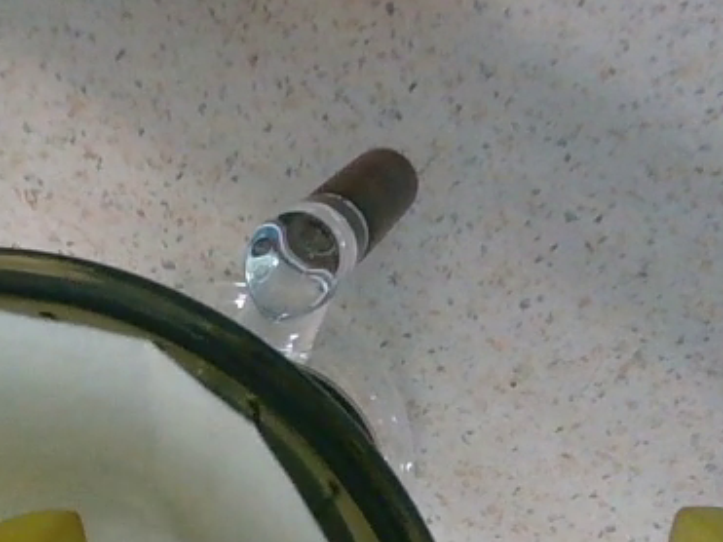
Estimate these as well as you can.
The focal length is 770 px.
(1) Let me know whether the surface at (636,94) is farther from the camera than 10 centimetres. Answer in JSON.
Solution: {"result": true}
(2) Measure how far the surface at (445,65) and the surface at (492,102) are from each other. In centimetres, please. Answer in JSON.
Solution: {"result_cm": 2.1}
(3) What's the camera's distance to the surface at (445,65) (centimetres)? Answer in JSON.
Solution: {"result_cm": 27.0}
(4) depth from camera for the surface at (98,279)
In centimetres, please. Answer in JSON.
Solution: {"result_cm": 10.9}
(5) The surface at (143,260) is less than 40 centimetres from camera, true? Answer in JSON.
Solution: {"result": true}
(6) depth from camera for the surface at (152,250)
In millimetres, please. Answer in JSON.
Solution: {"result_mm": 265}
